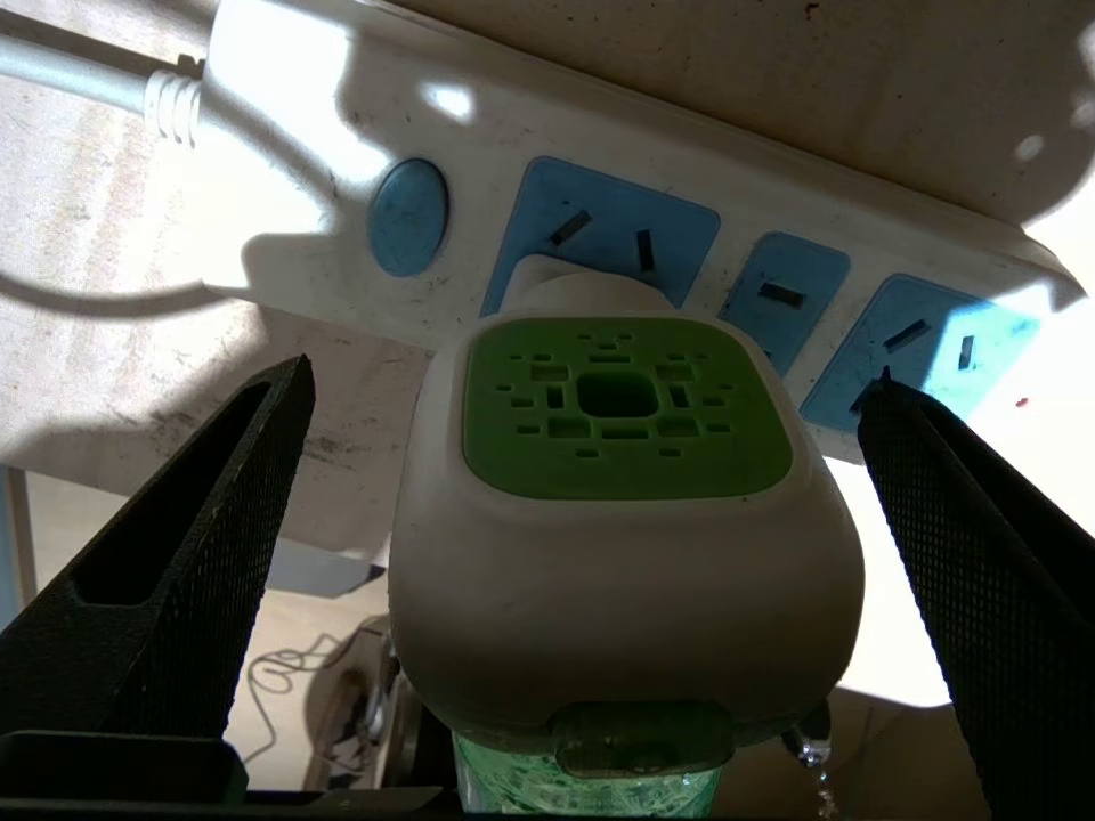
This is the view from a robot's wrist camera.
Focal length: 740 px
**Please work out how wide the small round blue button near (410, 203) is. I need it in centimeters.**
1.4 centimeters

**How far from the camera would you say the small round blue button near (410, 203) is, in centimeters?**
12.6 centimeters

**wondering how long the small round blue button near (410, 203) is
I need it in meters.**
0.020 meters

